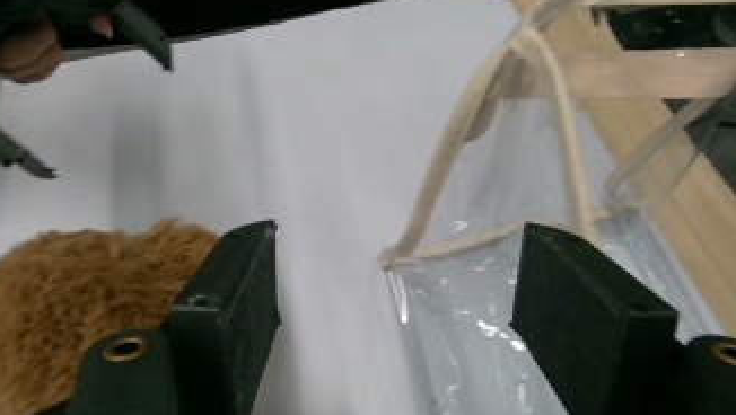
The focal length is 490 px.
Question: Tell me whether the spot at (389, 244) is closer to the camera than the spot at (46, 113).
Answer: yep

Question: For my depth test, please say which of the spot at (730, 330) and the spot at (558, 82) is the farther object.
Answer: the spot at (730, 330)

Question: How far back from the lens is the spot at (251, 240) (cm)?
Answer: 9.1cm

